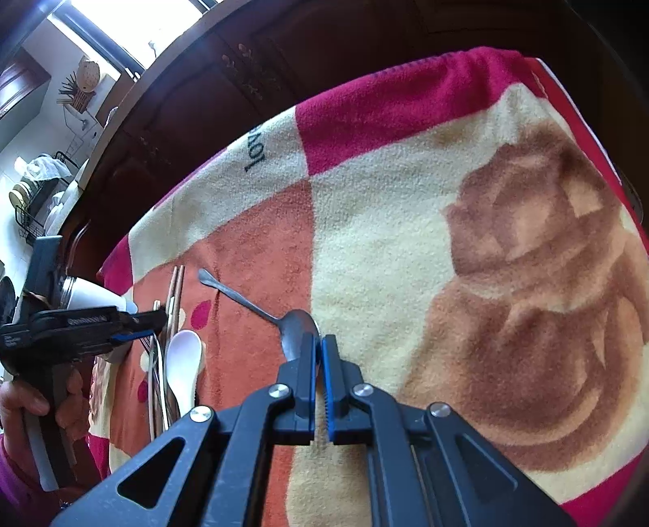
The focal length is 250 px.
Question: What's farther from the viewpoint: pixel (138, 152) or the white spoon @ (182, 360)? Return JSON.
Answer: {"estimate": "pixel (138, 152)"}

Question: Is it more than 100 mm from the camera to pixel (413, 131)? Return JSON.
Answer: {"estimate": true}

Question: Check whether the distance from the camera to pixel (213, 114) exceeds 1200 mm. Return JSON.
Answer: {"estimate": false}

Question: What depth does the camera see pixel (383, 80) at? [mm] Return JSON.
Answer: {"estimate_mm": 155}

